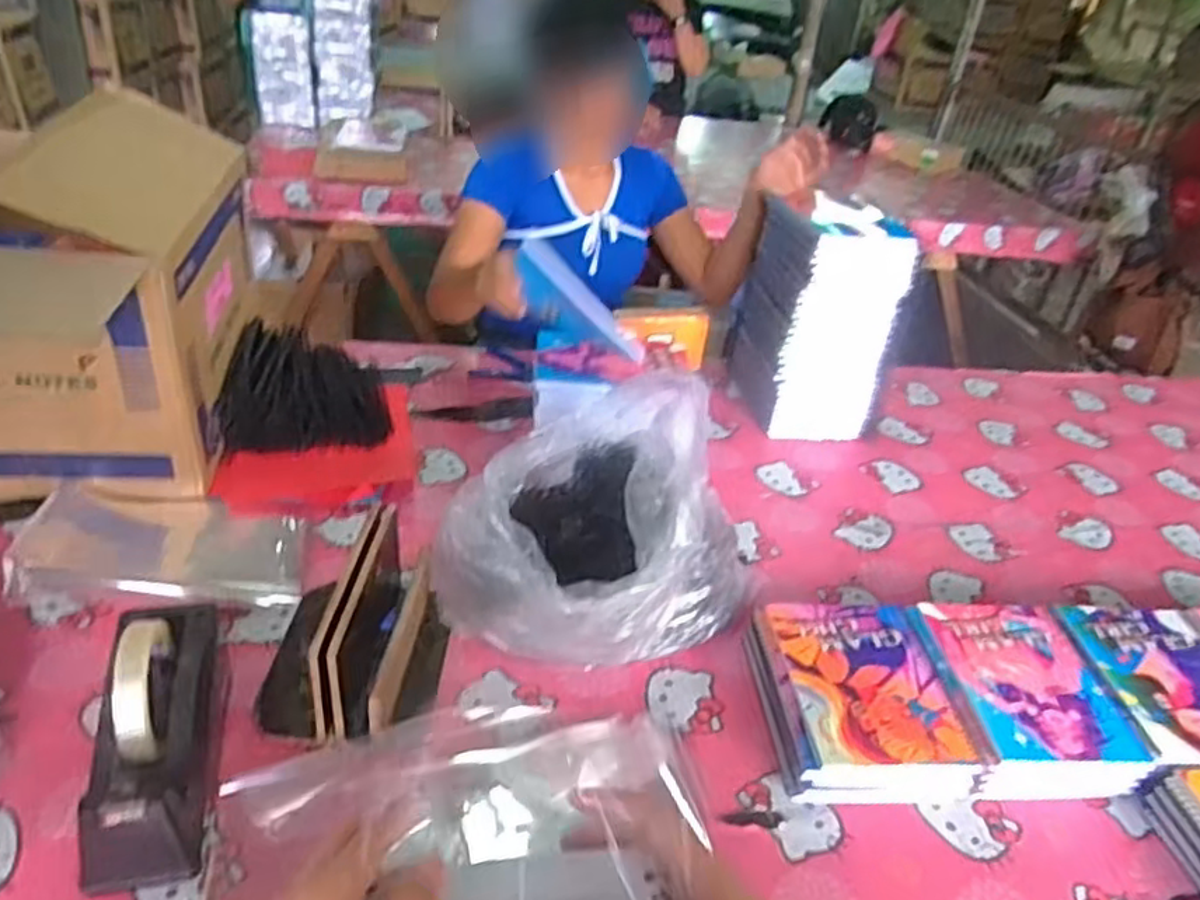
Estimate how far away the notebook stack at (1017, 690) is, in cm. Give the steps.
Edges: (909, 610), (1154, 767)
Real size ~ 28.5 cm
Size in the image = sqrt((1154 - 909)**2 + (767 - 610)**2) = 291 px
Focal length ~ 830 px
Distance = focal length * real size / size in the image = 830 * 28.5 / 291 = 81.3 cm
